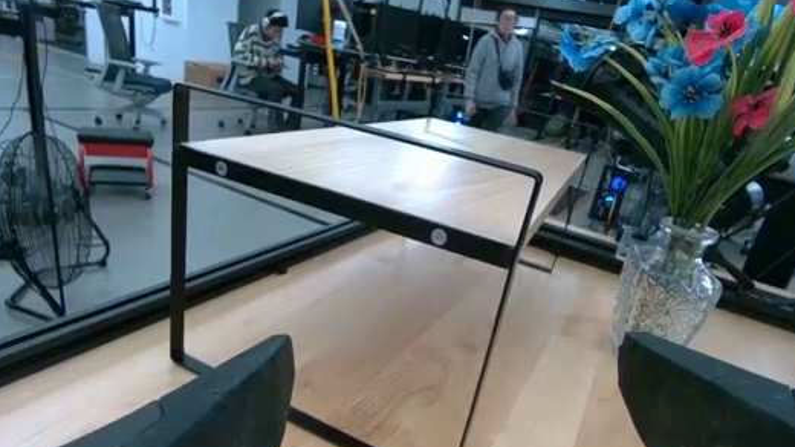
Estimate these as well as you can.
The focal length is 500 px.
**Question:** Along the gripper's forward direction, how far do the fingertips have left to the vase? Reply in plain English.
**Answer:** 276 millimetres in the pointing direction.

**Question:** Could you work out how far sideways the hand must move to line up with the vase? Reply in plain English.
**Answer:** 206 millimetres to the right or so.

